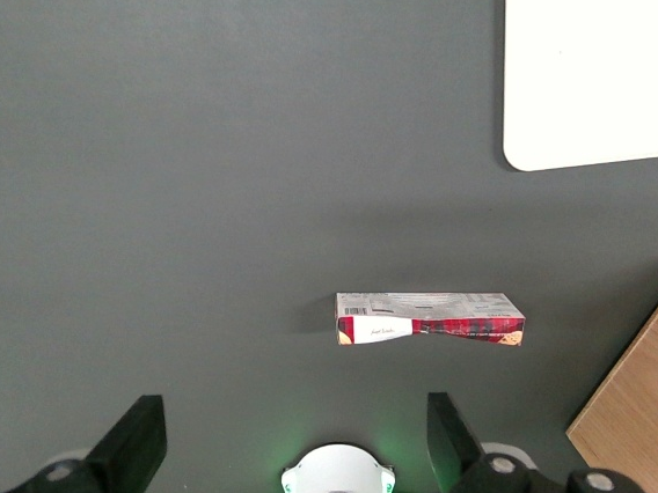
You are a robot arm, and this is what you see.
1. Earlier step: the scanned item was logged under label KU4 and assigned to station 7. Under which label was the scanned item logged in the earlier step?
The scanned item was logged under label KU4.
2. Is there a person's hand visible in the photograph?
No, there is no person's hand visible in the photograph.
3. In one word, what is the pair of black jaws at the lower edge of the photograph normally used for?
Gripping
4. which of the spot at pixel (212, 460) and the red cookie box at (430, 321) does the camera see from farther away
Out of the spot at pixel (212, 460) and the red cookie box at (430, 321), the one further from the camera is the spot at pixel (212, 460).
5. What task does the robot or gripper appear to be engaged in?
Approaching a small box
